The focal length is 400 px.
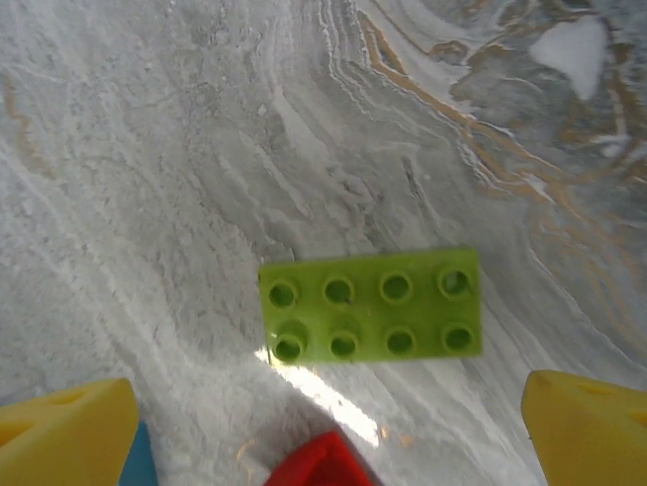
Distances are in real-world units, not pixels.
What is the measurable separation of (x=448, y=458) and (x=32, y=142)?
17.1 cm

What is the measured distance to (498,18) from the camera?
10.9cm

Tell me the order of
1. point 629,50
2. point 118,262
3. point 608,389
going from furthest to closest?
point 118,262, point 629,50, point 608,389

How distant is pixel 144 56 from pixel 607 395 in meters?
0.15

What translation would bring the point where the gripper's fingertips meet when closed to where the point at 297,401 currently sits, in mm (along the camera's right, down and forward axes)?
(-10, 17, 39)

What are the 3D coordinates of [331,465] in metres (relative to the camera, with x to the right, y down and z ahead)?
(0.002, 0.067, 0.118)

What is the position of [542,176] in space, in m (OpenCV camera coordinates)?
(0.063, -0.019, 0.114)

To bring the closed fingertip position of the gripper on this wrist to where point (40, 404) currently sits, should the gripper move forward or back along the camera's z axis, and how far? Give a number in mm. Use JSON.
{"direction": "back", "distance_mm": 17}

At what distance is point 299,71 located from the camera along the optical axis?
0.12 metres

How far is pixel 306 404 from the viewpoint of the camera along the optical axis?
0.13 meters

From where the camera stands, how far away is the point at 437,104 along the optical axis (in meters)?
0.11

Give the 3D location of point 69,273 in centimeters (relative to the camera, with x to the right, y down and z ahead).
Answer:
(-8.7, 1.0, 13.3)

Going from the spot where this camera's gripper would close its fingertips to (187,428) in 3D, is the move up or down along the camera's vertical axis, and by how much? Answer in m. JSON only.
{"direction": "down", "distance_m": 0.029}

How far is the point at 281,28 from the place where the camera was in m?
0.12

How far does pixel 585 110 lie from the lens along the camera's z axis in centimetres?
11.0

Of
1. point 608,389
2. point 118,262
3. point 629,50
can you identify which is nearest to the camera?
point 608,389

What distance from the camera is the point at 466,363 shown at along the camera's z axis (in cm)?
12.5

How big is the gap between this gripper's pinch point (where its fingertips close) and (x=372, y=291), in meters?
0.03

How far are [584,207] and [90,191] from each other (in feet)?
0.50

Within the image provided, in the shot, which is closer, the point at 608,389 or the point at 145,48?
the point at 608,389

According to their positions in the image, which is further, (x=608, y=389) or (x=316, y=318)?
(x=316, y=318)

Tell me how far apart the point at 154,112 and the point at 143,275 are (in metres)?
0.05

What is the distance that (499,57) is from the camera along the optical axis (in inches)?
4.35

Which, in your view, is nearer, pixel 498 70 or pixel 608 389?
pixel 608 389

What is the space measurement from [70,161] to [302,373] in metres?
0.10

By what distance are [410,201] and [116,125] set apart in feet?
0.31

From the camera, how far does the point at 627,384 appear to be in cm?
12.1
